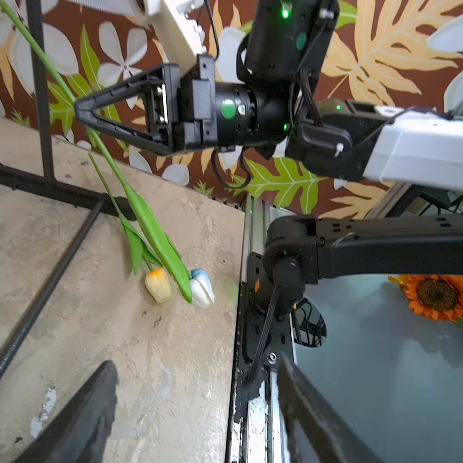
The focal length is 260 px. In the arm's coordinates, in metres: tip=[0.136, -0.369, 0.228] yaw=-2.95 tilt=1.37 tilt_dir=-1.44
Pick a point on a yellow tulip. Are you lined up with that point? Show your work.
Yellow tulip: at (159, 286)
Going straight down, the gripper lands: below the image
Gap right in the image ≈ -0.003 m
Gap up in the image ≈ 0.192 m
Image right, in the arm's axes = (cos(yaw), sin(yaw)) = (cos(-2.95), sin(-2.95)) = (-0.982, -0.190)
Image up, in the arm's axes = (-sin(yaw), cos(yaw)) = (0.190, -0.982)
Move = gap right × image right + gap up × image up = -0.003 × (-0.982, -0.190) + 0.192 × (0.190, -0.982) = (0.039, -0.188) m
Target = tip + move = (0.136, -0.369) + (0.039, -0.188) = (0.175, -0.557) m
Length of the move = √(0.039² + (-0.188)²) = 0.192 m
Lined up (within 0.02 m)? 0.192 ≥ 0.02, so no
